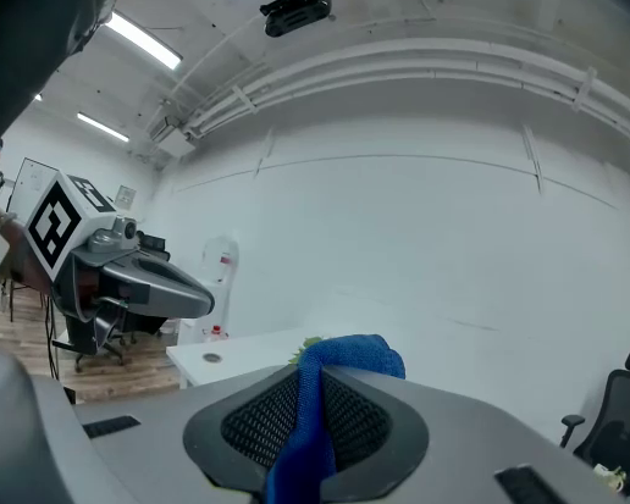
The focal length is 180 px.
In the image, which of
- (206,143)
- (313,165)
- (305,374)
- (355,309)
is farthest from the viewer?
(206,143)

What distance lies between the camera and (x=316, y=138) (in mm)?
1708

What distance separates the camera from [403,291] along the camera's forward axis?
3.339ft

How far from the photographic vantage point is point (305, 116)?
1907 mm

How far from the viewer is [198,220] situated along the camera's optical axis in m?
2.361

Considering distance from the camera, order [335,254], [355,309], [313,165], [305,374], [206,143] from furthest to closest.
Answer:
[206,143] > [313,165] > [335,254] > [355,309] > [305,374]

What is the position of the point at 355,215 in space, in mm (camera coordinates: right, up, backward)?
(288, 262, -1297)

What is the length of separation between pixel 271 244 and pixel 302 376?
155.5 cm

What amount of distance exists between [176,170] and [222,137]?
1736 mm

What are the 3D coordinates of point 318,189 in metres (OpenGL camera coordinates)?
(0.024, 0.517, -1.517)

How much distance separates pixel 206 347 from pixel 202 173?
310.1cm

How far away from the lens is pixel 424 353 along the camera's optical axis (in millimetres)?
858

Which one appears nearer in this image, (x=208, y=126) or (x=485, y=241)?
(x=485, y=241)

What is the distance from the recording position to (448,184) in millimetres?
1050

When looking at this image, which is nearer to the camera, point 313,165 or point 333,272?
point 333,272

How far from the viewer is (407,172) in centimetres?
120.4

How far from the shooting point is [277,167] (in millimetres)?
1841

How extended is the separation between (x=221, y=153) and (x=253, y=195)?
57.09 inches

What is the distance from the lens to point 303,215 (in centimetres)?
151.4

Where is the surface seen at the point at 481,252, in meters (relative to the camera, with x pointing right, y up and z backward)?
(0.961, 0.025, -0.860)

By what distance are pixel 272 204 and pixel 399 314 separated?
1.410 metres

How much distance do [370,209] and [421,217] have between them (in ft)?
1.140

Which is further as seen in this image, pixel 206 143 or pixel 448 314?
pixel 206 143
